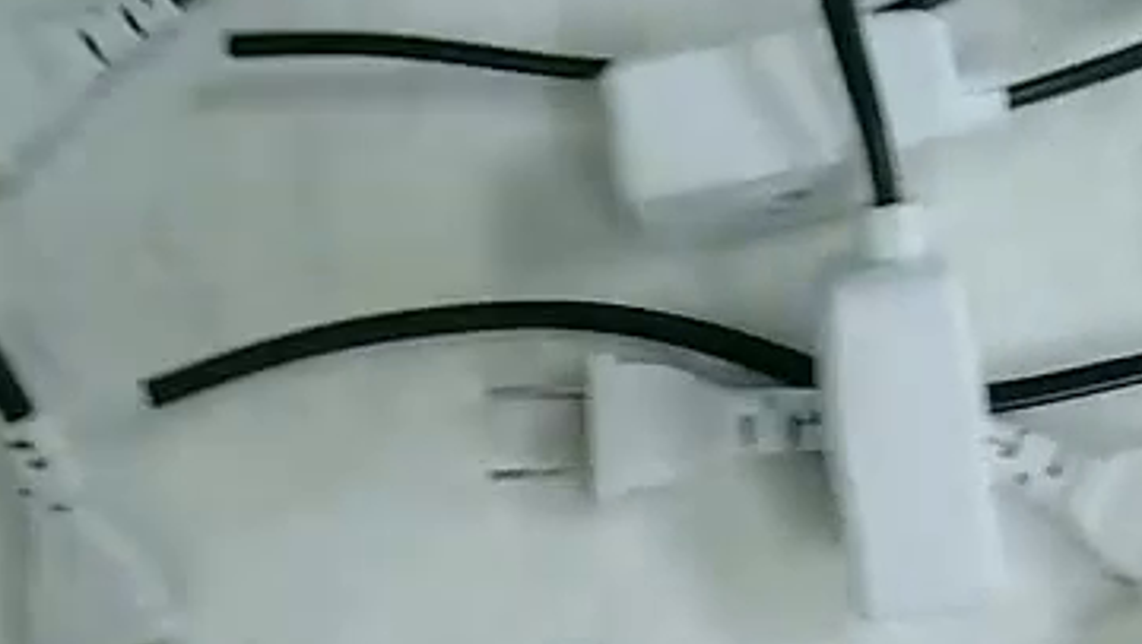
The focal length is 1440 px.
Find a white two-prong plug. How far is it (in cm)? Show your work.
Pixel: (99, 598)
Edge pixels: (25, 592), (160, 572)
Size in pixels = sqrt((160 - 25)^2 + (592 - 572)^2) = 136 px
Actual size ≈ 2.1 cm
Depth = focal length * actual size / size in pixels = 1440 * 2.1 / 136 = 22.2 cm
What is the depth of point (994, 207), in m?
0.227
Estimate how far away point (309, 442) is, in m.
0.232
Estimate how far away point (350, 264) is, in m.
0.232
